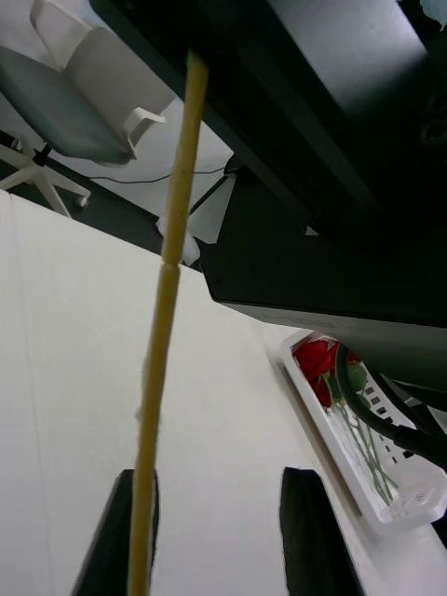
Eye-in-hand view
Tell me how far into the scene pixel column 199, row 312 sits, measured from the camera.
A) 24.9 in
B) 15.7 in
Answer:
A) 24.9 in
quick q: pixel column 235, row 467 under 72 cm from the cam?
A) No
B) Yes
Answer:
B) Yes
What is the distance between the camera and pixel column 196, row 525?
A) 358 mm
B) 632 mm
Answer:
A) 358 mm
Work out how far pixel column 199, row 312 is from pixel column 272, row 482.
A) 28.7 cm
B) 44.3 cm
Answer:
A) 28.7 cm
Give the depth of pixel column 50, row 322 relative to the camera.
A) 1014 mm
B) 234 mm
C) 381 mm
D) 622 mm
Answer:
C) 381 mm
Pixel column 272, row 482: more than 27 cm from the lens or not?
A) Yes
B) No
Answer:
A) Yes
